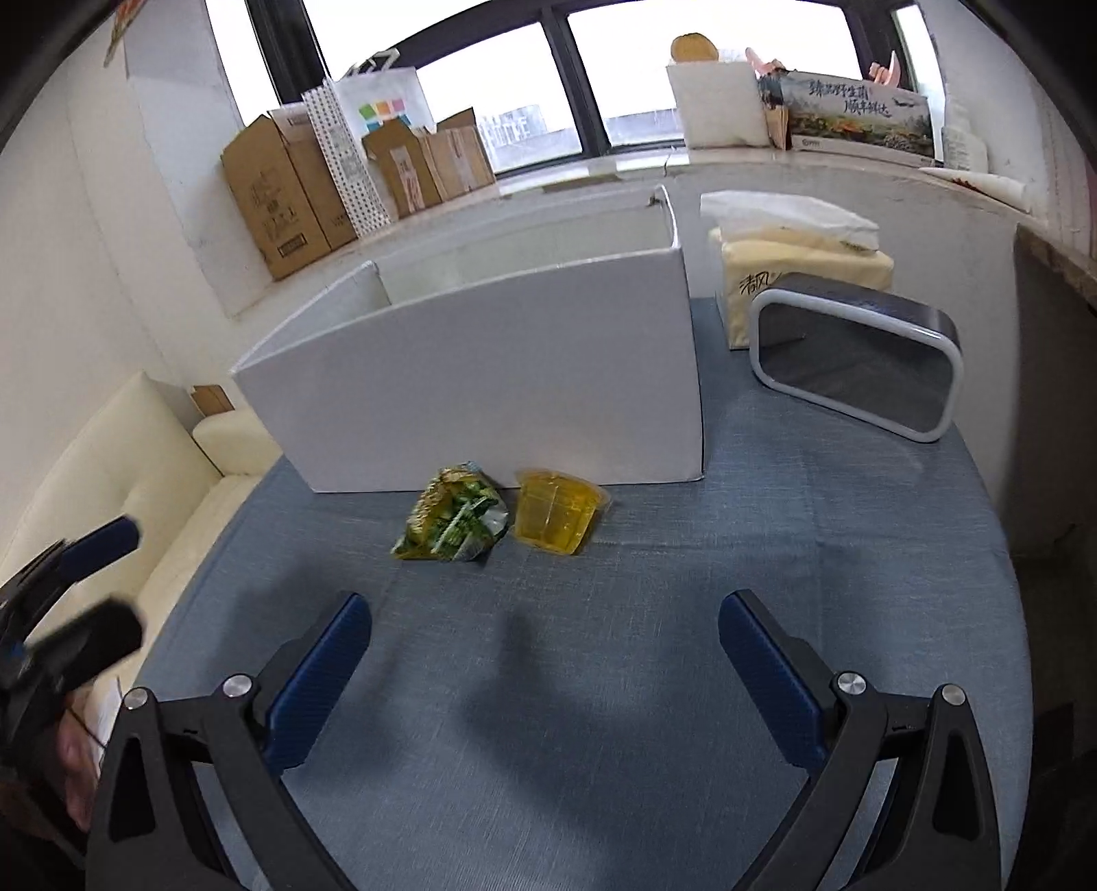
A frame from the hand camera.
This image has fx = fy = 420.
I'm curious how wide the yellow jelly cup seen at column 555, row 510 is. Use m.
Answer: 0.036 meters
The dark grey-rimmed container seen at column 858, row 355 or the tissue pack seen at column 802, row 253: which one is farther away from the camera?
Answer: the tissue pack
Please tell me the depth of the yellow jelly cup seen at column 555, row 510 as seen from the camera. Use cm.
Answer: 18.6 centimeters
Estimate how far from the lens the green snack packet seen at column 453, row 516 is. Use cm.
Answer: 20.4 centimeters
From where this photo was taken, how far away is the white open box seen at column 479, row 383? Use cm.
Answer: 18.9 centimeters
